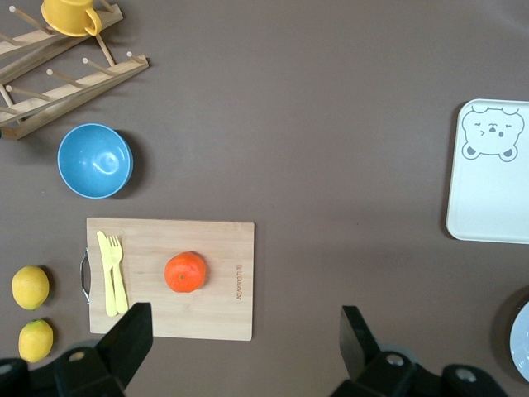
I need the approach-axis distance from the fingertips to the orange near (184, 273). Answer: 40.0 centimeters ahead.
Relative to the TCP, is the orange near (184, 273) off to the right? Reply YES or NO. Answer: NO
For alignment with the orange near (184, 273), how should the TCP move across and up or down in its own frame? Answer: Shift 13.8 centimeters left and 10.1 centimeters down.
